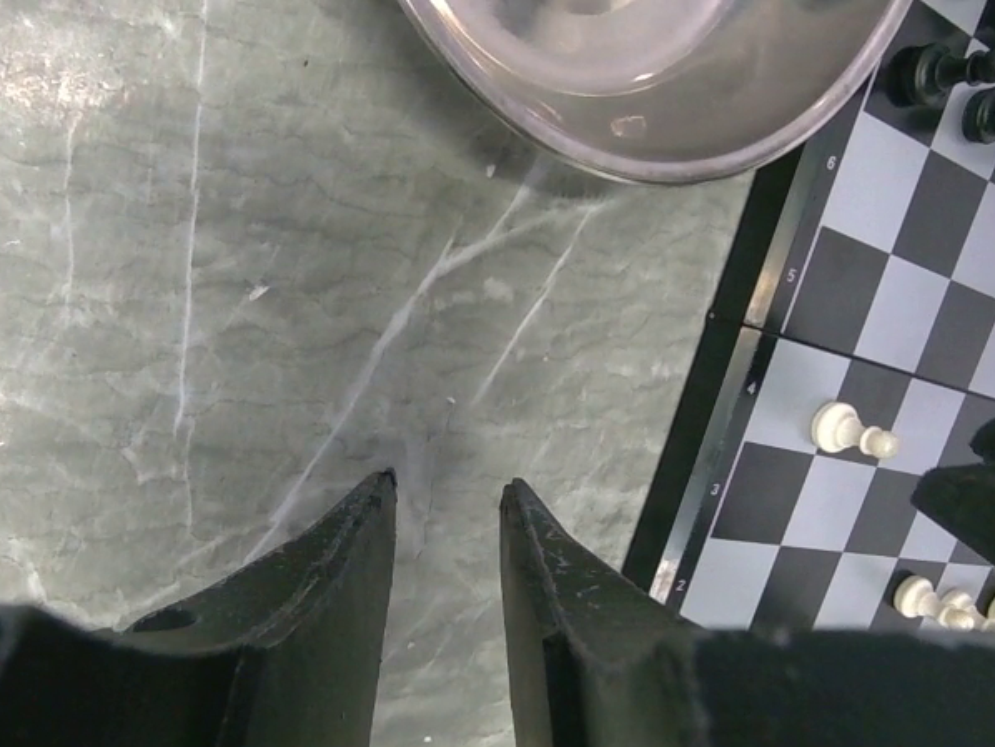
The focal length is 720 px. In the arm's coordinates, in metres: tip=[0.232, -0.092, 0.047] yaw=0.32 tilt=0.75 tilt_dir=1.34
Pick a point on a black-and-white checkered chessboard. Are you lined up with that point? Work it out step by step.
Black-and-white checkered chessboard: at (969, 306)
Going straight down, the gripper lands at: (386, 436)
Gap right in the image ≈ 0.195 m
Gap up in the image ≈ 0.026 m
Image right, in the arm's axes = (cos(yaw), sin(yaw)) = (cos(0.32), sin(0.32)) = (0.949, 0.315)
Image up, in the arm's axes = (-sin(yaw), cos(yaw)) = (-0.315, 0.949)
Move = gap right * image right + gap up * image up = 0.195 * (0.949, 0.315) + 0.026 * (-0.315, 0.949) = (0.177, 0.086) m
Target = tip + move = (0.232, -0.092) + (0.177, 0.086) = (0.409, -0.006) m
Length of the move = sqrt(0.177^2 + 0.086^2) = 0.197 m
Lined up (within 0.02 m)? 0.197 >= 0.02, so no
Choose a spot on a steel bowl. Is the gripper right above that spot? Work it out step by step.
Steel bowl: at (666, 90)
Going straight down, the gripper lands at: (386, 436)
Gap right in the image ≈ 0.068 m
Gap up in the image ≈ 0.085 m
Image right, in the arm's axes = (cos(yaw), sin(yaw)) = (cos(0.32), sin(0.32)) = (0.949, 0.315)
Image up, in the arm's axes = (-sin(yaw), cos(yaw)) = (-0.315, 0.949)
Move = gap right * image right + gap up * image up = 0.068 * (0.949, 0.315) + 0.085 * (-0.315, 0.949) = (0.038, 0.102) m
Target = tip + move = (0.232, -0.092) + (0.038, 0.102) = (0.270, 0.010) m
Length of the move = sqrt(0.038^2 + 0.102^2) = 0.109 m
Lined up (within 0.02 m)? 0.109 >= 0.02, so no
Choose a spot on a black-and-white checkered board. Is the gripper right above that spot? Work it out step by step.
Black-and-white checkered board: at (822, 536)
Going straight down, the gripper lands at: (386, 436)
Gap right in the image ≈ 0.145 m
Gap up in the image ≈ -0.048 m
Image right, in the arm's axes = (cos(yaw), sin(yaw)) = (cos(0.32), sin(0.32)) = (0.949, 0.315)
Image up, in the arm's axes = (-sin(yaw), cos(yaw)) = (-0.315, 0.949)
Move = gap right * image right + gap up * image up = 0.145 * (0.949, 0.315) + (-0.048) * (-0.315, 0.949) = (0.153, 0.000) m
Target = tip + move = (0.232, -0.092) + (0.153, 0.000) = (0.385, -0.092) m
Length of the move = sqrt(0.153^2 + 0.000^2) = 0.153 m
Lined up (within 0.02 m)? 0.153 >= 0.02, so no
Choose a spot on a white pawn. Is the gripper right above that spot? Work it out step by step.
White pawn: at (837, 428)
Going straight down, the gripper lands at: (386, 436)
Gap right in the image ≈ 0.138 m
Gap up in the image ≈ -0.009 m
Image right, in the arm's axes = (cos(yaw), sin(yaw)) = (cos(0.32), sin(0.32)) = (0.949, 0.315)
Image up, in the arm's axes = (-sin(yaw), cos(yaw)) = (-0.315, 0.949)
Move = gap right * image right + gap up * image up = 0.138 * (0.949, 0.315) + (-0.009) * (-0.315, 0.949) = (0.134, 0.035) m
Target = tip + move = (0.232, -0.092) + (0.134, 0.035) = (0.366, -0.057) m
Length of the move = sqrt(0.134^2 + 0.035^2) = 0.138 m
Lined up (within 0.02 m)? 0.138 >= 0.02, so no
